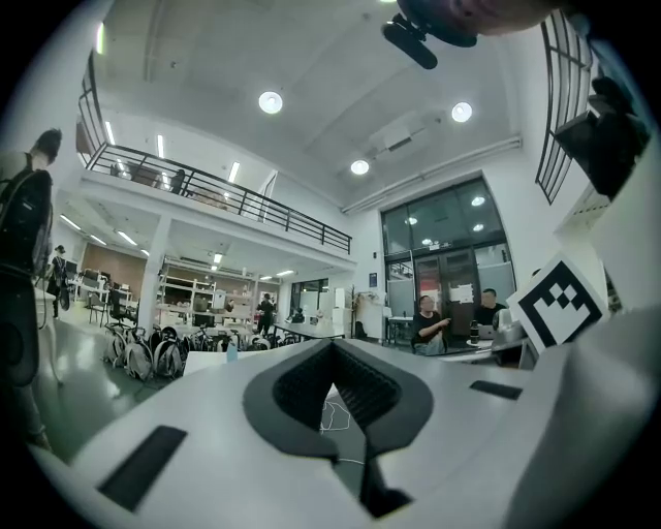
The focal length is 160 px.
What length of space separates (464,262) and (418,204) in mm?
2356

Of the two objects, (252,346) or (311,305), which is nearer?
(252,346)

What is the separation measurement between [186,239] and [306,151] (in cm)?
437.6

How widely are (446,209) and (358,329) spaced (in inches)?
178.15

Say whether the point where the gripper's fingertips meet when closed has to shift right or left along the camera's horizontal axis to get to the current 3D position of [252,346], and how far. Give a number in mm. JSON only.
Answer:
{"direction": "left", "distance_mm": 1210}

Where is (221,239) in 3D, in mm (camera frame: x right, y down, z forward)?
(-2725, -621, 3424)

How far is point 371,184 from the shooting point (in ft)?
17.231

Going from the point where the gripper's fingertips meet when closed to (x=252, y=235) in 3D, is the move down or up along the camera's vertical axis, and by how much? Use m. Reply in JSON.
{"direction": "up", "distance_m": 0.689}

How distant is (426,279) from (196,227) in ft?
18.580

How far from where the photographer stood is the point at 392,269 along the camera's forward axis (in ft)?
15.599

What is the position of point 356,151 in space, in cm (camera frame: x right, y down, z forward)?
(81.5, -351.7, 422.7)

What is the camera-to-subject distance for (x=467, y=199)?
11.344 ft

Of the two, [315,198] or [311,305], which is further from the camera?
[311,305]

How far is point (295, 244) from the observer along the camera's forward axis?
12.866ft

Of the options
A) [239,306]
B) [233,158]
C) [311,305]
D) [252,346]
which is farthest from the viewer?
[311,305]

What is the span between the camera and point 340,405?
1.318 meters

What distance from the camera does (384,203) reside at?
5.006 m

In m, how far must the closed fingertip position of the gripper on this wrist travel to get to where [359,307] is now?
4.990

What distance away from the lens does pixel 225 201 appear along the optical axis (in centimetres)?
306.3

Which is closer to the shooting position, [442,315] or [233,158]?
[442,315]

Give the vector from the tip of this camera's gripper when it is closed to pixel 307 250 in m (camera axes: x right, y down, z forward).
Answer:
(-0.637, -0.415, 4.043)

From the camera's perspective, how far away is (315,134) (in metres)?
3.807

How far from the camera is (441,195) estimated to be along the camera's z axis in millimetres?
4032

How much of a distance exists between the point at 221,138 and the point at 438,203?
635.2 cm

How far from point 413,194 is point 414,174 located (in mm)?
642

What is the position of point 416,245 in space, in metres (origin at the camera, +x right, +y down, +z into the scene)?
(2.597, -0.562, 4.359)

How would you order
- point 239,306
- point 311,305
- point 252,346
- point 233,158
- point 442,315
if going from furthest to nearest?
point 311,305 → point 233,158 → point 442,315 → point 239,306 → point 252,346
